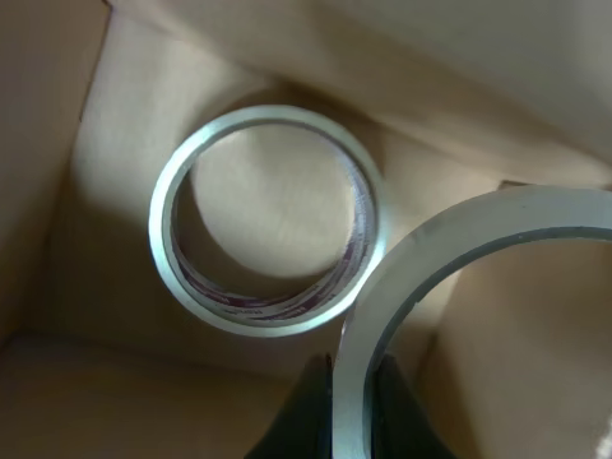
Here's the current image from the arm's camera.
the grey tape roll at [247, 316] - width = 9.1 centimetres
